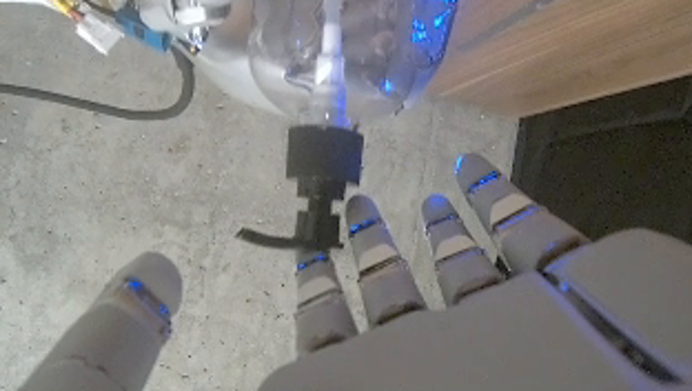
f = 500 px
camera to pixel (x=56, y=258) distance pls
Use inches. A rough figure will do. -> Its depth is about 33 in.
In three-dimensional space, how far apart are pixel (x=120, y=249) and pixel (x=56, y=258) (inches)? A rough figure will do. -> 4 in
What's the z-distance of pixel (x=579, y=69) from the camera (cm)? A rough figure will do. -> I'd say 61 cm.
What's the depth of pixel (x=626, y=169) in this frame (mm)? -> Looks like 688 mm.
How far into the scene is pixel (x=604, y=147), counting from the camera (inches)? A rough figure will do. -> 29 in from the camera.
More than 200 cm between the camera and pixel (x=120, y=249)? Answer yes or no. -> No
